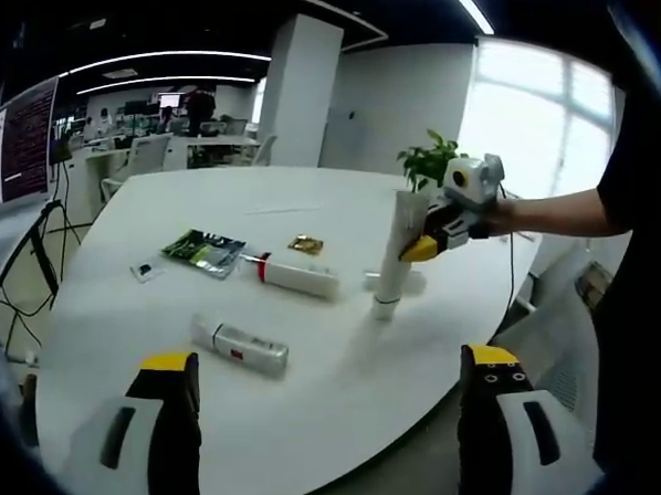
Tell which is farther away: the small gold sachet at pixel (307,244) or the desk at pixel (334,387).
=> the small gold sachet
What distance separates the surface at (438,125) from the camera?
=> 230.4 cm
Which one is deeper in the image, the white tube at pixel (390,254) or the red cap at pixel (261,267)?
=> the red cap
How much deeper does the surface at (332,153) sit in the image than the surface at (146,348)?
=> 366.4 cm
